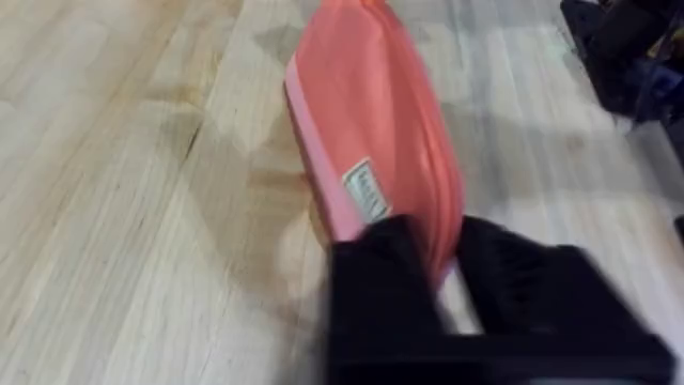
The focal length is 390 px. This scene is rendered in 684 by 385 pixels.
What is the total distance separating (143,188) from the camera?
0.836 ft

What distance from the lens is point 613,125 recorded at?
0.399 m

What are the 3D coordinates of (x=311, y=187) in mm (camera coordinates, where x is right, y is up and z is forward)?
(-20, 6, 282)

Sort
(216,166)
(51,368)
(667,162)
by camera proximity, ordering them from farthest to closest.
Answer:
(667,162)
(216,166)
(51,368)

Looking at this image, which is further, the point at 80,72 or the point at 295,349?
the point at 80,72

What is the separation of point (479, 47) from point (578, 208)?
202mm

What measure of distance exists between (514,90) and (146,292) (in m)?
0.374

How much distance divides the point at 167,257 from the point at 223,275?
36mm

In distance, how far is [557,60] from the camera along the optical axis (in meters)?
0.442

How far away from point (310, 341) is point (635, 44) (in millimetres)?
455

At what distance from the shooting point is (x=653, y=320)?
283 mm

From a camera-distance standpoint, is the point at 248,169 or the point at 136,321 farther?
the point at 248,169

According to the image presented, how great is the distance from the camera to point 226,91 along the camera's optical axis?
314mm

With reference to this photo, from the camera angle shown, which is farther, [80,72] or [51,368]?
[80,72]

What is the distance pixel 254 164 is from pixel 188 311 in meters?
0.111

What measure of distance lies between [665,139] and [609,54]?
11.0 centimetres

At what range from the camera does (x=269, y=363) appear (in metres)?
0.215

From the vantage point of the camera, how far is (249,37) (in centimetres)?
35.4

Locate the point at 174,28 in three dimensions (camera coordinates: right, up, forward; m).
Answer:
(-0.144, 0.147, 0.340)

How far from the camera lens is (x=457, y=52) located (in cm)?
41.0

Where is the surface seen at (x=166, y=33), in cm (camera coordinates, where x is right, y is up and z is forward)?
(-14.9, 14.0, 33.5)

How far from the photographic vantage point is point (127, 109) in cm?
28.5

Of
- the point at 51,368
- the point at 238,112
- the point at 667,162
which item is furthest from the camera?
the point at 667,162
